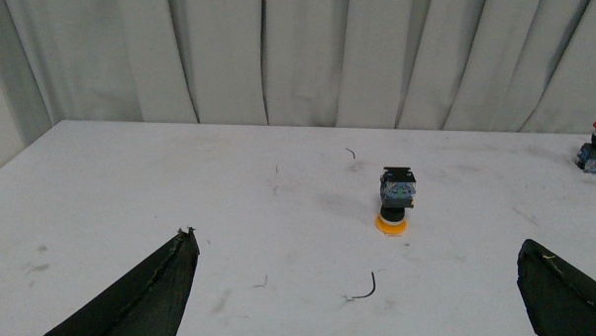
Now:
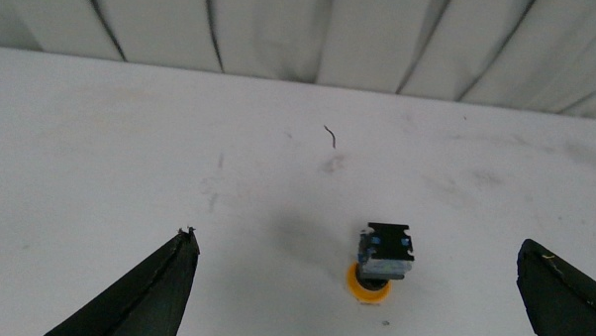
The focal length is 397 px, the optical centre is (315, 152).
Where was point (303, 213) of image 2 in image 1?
[339, 193]
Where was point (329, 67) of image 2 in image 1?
[344, 110]
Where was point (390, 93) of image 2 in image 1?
[390, 128]
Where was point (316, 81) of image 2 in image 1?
[336, 124]
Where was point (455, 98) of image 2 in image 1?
[439, 127]
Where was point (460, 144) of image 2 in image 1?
[446, 152]
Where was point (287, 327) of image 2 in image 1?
[338, 249]
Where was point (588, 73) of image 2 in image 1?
[525, 93]
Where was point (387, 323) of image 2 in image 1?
[408, 244]
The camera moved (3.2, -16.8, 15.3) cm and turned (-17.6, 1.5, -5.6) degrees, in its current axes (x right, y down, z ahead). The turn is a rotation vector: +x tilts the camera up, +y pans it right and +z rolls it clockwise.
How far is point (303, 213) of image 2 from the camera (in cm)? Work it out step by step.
Same point in image 1: (339, 193)
Lens distortion: small
Without the rotation = (339, 193) rotated by (17.6, -1.5, 5.6) degrees = (331, 72)
Shift in y = 72 - 213 = -141 px
Pixels from centre = 72 - 152 = -80 px
Depth = (focal length * move down - pixels from centre * move ahead) / shift = (397 * (-16.8) - (-80) * 15.3) / (-141) = (-6669.6 - (-1224)) / (-141) = -5445.6 / (-141) = 38.6 cm
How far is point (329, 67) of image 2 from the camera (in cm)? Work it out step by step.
Same point in image 1: (344, 110)
Lens distortion: small
Without the rotation = (344, 110) rotated by (17.6, -1.5, 5.6) degrees = (346, -18)
Shift in y = -18 - 67 = -85 px
Pixels from centre = -18 - 152 = -170 px
Depth = (focal length * move down - pixels from centre * move ahead) / shift = (397 * (-16.8) - (-170) * 15.3) / (-85) = (-6669.6 - (-2601)) / (-85) = -4068.6 / (-85) = 47.9 cm
